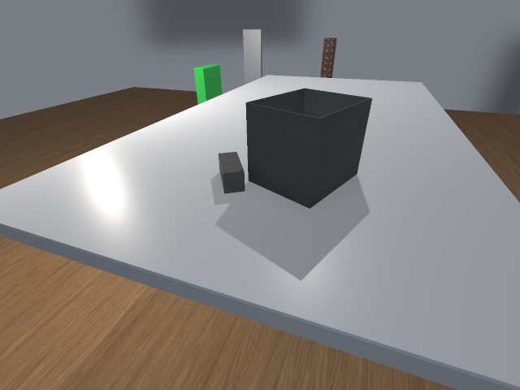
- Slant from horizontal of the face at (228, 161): 0 degrees
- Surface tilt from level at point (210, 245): 0 degrees
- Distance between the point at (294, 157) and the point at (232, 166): 0.117 m
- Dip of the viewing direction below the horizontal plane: 31 degrees
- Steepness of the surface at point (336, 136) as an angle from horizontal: 90 degrees
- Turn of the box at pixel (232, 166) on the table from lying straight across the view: 78 degrees
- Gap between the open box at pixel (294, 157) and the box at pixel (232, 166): 0.013 m
